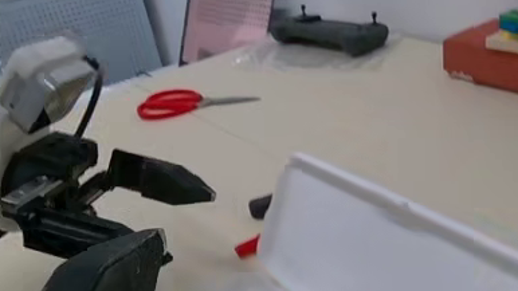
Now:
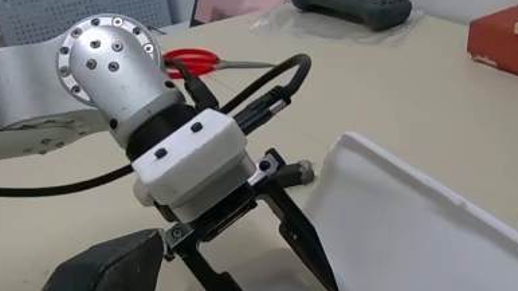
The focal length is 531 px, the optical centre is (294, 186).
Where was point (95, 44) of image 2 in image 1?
moved
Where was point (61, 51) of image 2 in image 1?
moved
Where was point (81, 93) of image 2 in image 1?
moved
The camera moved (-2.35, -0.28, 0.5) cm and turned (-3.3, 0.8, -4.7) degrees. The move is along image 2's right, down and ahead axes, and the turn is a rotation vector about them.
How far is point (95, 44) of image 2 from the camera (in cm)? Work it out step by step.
In image 1: it moved, so can't triangulate
Estimated depth ≈ 28.0 cm
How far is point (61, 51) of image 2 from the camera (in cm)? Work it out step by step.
In image 1: it moved, so can't triangulate
Estimated depth ≈ 28.0 cm
